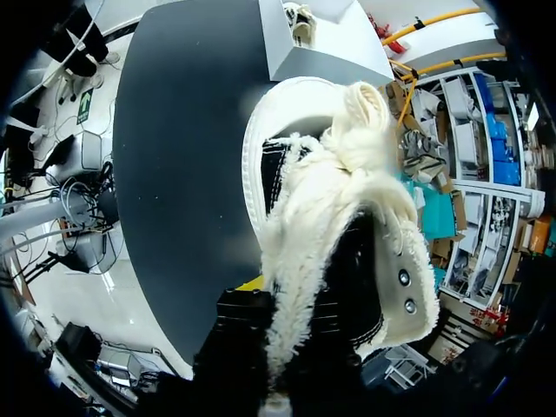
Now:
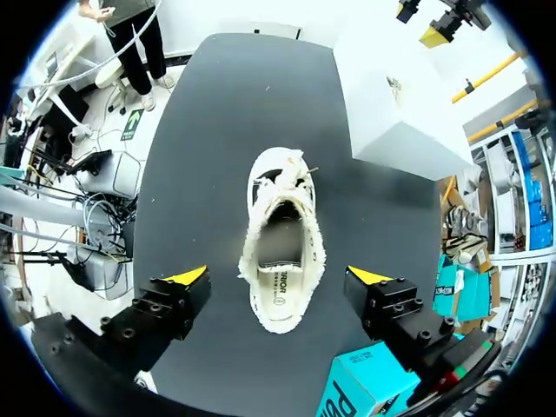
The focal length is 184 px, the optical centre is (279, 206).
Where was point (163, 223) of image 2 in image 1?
[134, 158]
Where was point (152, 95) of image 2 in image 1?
[99, 73]
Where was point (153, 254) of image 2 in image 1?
[130, 184]
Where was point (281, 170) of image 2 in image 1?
moved
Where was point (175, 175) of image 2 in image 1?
[138, 122]
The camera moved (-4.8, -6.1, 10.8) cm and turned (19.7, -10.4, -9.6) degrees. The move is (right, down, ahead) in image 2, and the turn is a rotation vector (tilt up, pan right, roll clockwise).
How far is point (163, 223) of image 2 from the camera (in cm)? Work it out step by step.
In image 1: (134, 158)
Lens distortion: too large to triangulate
Depth ≈ 24.6 cm
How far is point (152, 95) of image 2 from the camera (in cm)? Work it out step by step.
In image 1: (99, 73)
Lens distortion: too large to triangulate
Depth ≈ 98.2 cm
